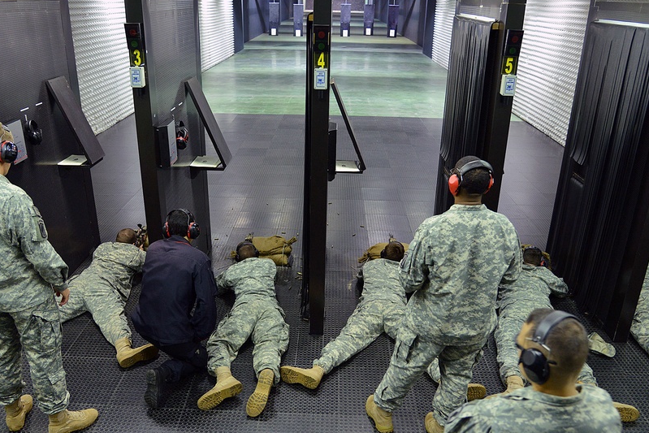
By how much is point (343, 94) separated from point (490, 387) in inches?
486

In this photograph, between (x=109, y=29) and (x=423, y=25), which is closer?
(x=109, y=29)

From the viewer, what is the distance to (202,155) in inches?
237

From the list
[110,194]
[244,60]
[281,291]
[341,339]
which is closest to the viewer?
[341,339]

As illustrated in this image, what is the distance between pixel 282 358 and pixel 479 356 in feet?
5.49

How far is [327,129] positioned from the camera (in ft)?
13.4

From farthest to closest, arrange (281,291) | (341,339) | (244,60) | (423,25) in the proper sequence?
(423,25)
(244,60)
(281,291)
(341,339)

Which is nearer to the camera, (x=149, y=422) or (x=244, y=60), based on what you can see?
(x=149, y=422)

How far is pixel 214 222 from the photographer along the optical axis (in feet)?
23.2

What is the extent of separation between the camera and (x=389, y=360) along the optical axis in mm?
4396

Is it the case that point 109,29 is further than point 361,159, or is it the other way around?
point 109,29

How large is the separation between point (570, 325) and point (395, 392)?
1.82 metres

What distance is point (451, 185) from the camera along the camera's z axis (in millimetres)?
3026

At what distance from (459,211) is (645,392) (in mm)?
2422

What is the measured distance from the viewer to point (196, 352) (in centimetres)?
392

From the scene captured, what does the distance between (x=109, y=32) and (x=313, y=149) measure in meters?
9.18

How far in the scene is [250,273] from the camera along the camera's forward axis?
478 cm

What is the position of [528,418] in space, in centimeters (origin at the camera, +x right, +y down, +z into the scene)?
(70, 70, 185)

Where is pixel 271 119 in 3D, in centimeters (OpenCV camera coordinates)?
(-122, -222, 1258)

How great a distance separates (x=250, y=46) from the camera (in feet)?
91.8

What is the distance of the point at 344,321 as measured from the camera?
16.1 ft

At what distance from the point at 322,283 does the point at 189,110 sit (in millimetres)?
2405

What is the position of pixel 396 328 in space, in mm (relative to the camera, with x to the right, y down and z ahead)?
(588, 914, 4387)
